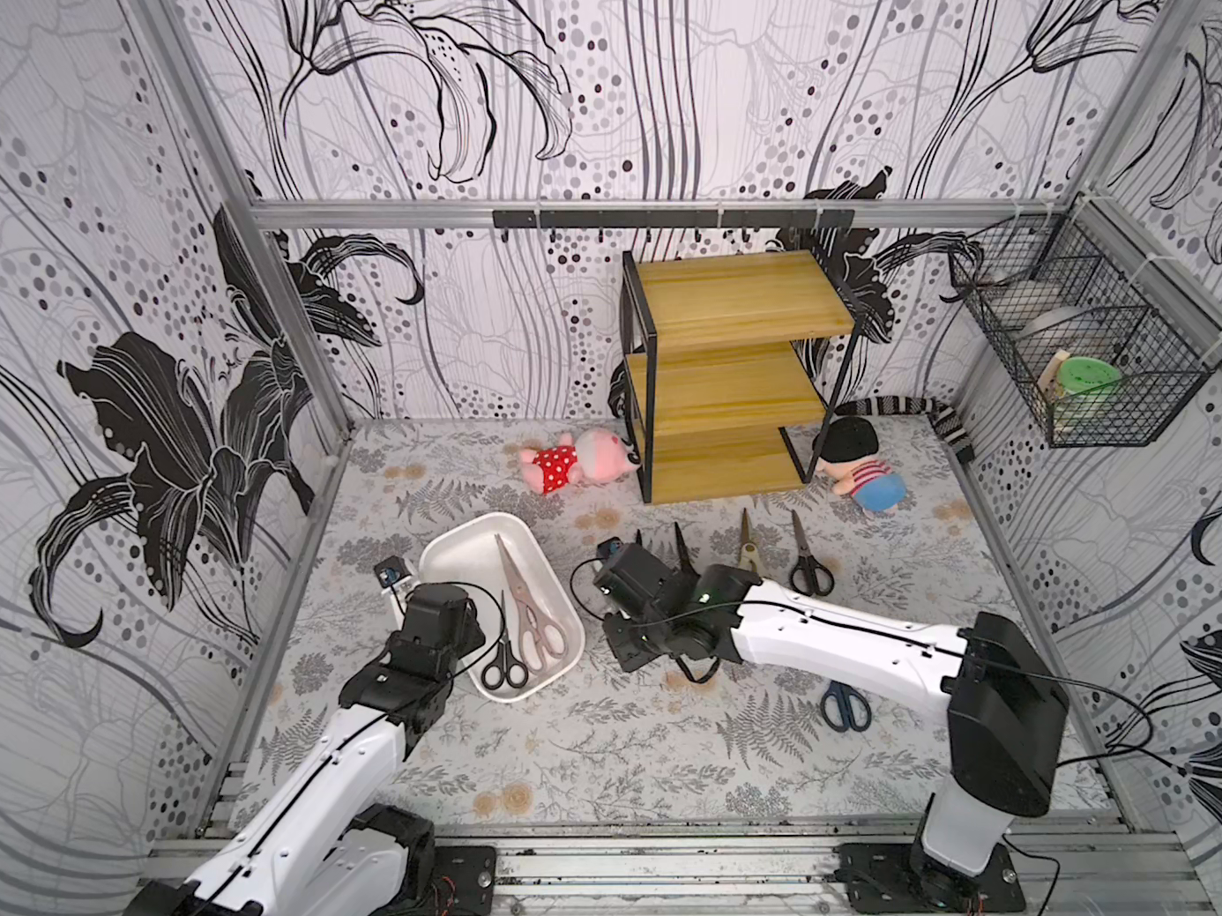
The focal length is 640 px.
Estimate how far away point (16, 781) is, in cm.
61.1
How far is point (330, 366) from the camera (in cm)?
116.4
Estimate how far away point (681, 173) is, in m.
0.917
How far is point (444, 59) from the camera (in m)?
0.800
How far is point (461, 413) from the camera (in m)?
1.262
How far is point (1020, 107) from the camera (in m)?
0.852
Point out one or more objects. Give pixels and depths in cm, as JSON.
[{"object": "pink plush doll red dress", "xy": [596, 455], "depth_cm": 109.6}, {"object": "aluminium base rail", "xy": [1074, 877], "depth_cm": 75.0}, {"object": "black wire basket", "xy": [1110, 344], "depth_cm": 90.1}, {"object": "green lid in basket", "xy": [1076, 375], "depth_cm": 81.2}, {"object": "black hook rail", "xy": [501, 219], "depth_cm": 92.0}, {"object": "striped black white plush tail", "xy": [950, 422], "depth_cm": 122.8}]
